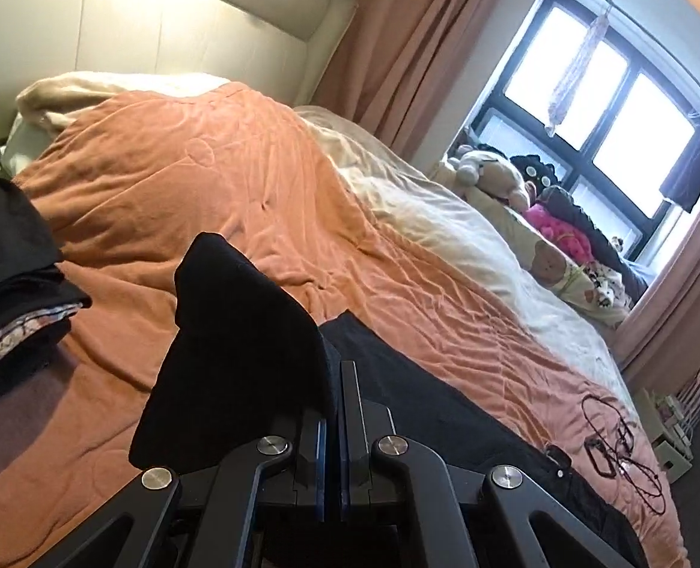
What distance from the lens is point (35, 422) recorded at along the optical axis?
212 mm

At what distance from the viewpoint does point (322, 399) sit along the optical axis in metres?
0.100

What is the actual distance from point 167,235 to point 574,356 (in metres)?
1.137

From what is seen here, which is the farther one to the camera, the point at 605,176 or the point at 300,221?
the point at 605,176

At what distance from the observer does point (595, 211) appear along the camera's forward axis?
212.0 centimetres

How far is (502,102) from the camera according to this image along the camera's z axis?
2073 millimetres

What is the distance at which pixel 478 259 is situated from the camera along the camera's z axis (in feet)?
3.194

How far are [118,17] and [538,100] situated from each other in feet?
7.786

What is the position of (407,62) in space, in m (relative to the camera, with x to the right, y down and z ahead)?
(0.245, -0.885, 1.283)

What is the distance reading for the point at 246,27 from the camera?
2.845 ft

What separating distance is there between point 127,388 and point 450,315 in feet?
2.090

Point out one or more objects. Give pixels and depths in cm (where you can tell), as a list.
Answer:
- bedspread (204, 183): 46.9 cm
- headboard (84, 15): 39.7 cm
- pants (234, 339)

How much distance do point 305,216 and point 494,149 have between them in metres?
1.466

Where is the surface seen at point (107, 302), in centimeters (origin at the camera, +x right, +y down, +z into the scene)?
(-27.1, 2.2, 35.1)

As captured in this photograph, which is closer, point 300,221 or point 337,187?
point 300,221

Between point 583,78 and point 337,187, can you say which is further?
point 583,78

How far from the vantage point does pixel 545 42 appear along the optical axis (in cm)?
181.3

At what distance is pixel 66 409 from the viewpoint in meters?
0.241
